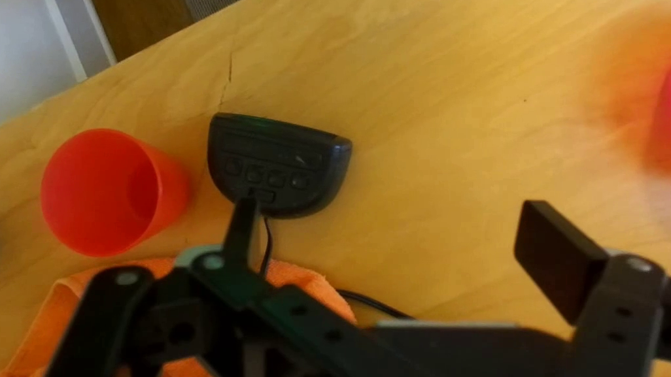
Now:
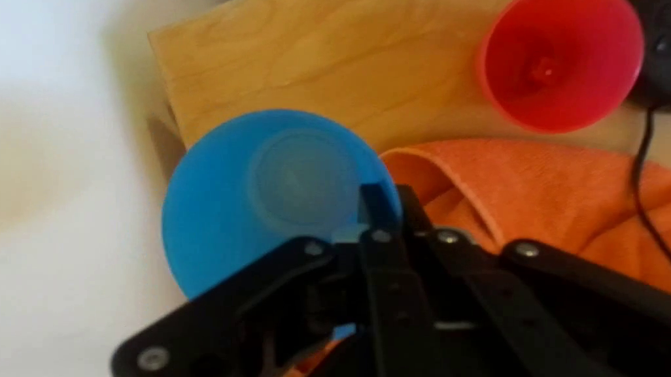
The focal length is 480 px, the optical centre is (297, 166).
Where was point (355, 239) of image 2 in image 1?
on the gripper
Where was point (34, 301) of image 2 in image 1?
out of view
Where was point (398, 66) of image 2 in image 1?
hidden
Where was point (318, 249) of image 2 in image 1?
on the gripper
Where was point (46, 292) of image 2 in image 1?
out of view
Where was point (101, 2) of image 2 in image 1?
out of view
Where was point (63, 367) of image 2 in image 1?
out of view
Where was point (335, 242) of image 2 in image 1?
on the gripper
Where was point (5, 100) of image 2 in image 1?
out of view
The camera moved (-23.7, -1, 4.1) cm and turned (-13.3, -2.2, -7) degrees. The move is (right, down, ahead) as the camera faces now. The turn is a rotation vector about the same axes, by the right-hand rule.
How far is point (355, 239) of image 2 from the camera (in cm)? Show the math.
Match in image 1: it moves with the camera, so can't triangulate
Depth by eye ≈ 13.4 cm
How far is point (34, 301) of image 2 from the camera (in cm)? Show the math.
Match in image 1: out of view, so can't triangulate
Depth by eye ≈ 30.1 cm
